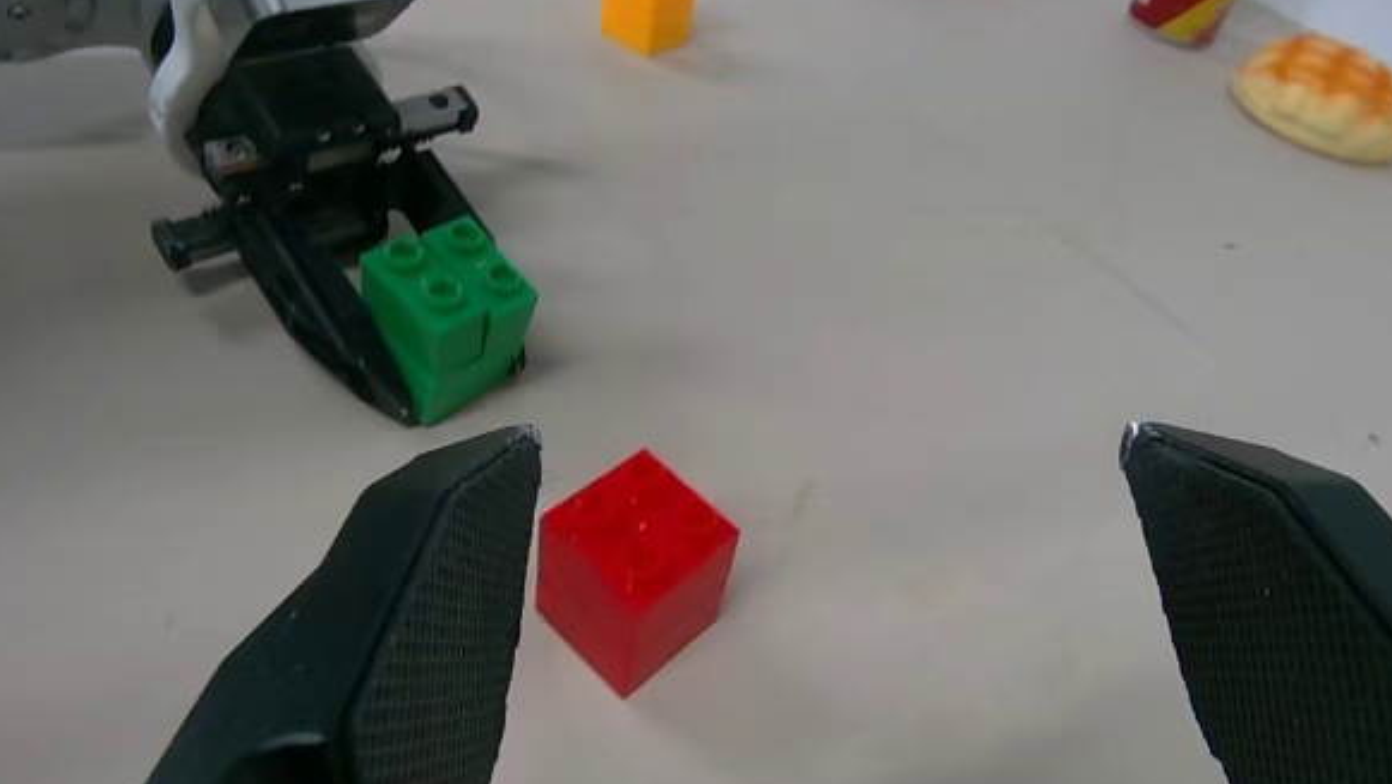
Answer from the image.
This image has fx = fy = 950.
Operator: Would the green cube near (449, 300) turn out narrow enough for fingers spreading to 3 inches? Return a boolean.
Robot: true
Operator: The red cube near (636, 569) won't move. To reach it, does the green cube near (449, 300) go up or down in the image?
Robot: down
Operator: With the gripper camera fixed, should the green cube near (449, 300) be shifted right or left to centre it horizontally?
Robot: right
